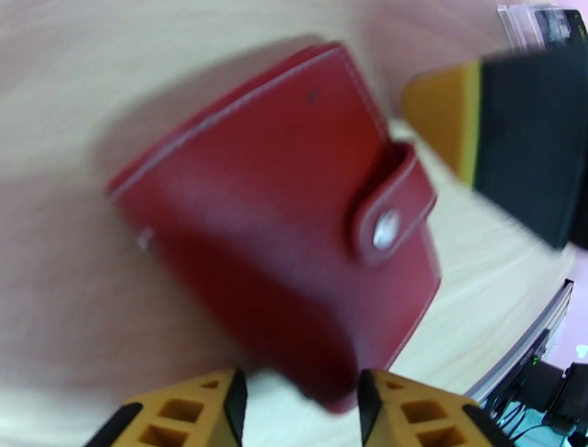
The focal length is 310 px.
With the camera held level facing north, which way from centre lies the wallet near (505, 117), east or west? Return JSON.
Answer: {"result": "east"}
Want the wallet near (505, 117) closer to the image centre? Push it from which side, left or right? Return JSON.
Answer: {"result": "right"}
